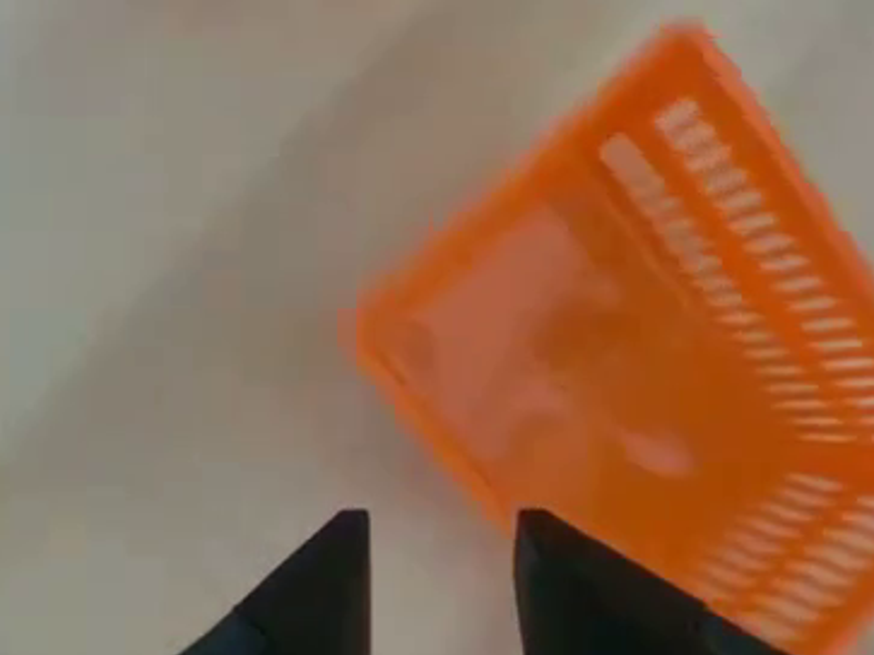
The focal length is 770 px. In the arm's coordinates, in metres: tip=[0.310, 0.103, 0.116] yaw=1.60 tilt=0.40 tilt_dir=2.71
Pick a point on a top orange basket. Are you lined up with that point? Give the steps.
Top orange basket: pixel (636, 347)
Going straight down, the gripper lands at: (313, 489)
Offset right in the image ~ 0.103 m
Offset up in the image ~ 0.044 m
Image right, in the arm's axes = (cos(yaw), sin(yaw)) = (cos(1.60), sin(1.60)) = (-0.029, 1.000)
Image up, in the arm's axes = (-sin(yaw), cos(yaw)) = (-1.000, -0.029)
Move = offset right * image right + offset up * image up = 0.103 * (-0.029, 1.000) + 0.044 * (-1.000, -0.029) = (-0.047, 0.102) m
Goal = tip + move = (0.310, 0.103) + (-0.047, 0.102) = (0.263, 0.205) m
Distance to move = sqrt((-0.047)**2 + 0.102**2) = 0.112 m
Lined up (within 0.02 m)? 0.112 >= 0.02, so no
